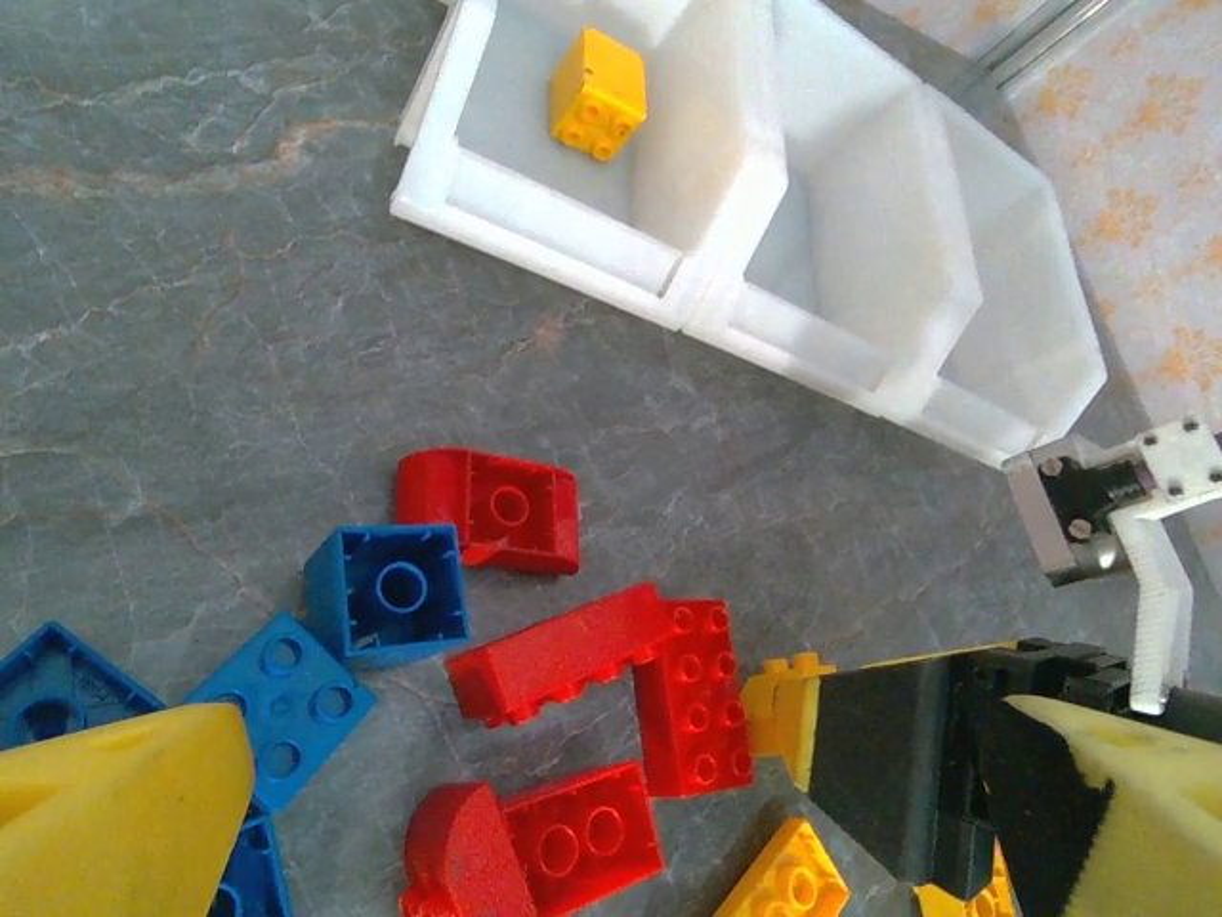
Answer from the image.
### Looking from the bottom of the picture upward, is the yellow lego at column 600, row 77 seen earlier than the red lego at column 510, row 507? Format: JSON
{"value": "no"}

### The yellow lego at column 600, row 77 is not as close as the blue lego at column 302, row 702 to which side edge of the photo, right or left? Format: JSON
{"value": "left"}

### If I want a cropped picture showing the blue brick at column 62, row 688 without the red lego at column 510, row 507, should I cut from the left or right side? Format: JSON
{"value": "right"}

### Which direction word would guide someone correctly about where the yellow lego at column 600, row 77 is relative to the blue lego at column 302, row 702, left or right? Format: JSON
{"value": "right"}

### If someone pokes the right side of the red lego at column 510, row 507 from the camera's perspective, does it slide closer or farther with respect to the blue brick at column 62, row 688? Format: JSON
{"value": "closer"}

### In top-left-origin pixel coordinates, is the y of the yellow lego at column 600, row 77 minus the y of the blue brick at column 62, row 688 positive or negative? Format: JSON
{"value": "negative"}

